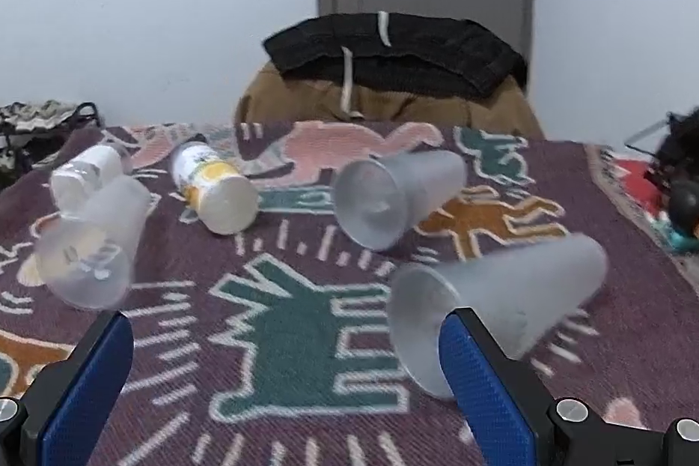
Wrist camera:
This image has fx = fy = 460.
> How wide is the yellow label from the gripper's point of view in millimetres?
From the image, the width of the yellow label is estimated at 59 mm.
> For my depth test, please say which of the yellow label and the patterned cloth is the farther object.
Comparing the patterned cloth and the yellow label, the more distant object is the yellow label.
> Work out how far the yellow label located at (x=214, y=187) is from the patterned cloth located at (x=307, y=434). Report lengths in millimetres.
Measured in 3D, the distance from the yellow label to the patterned cloth is 248 mm.
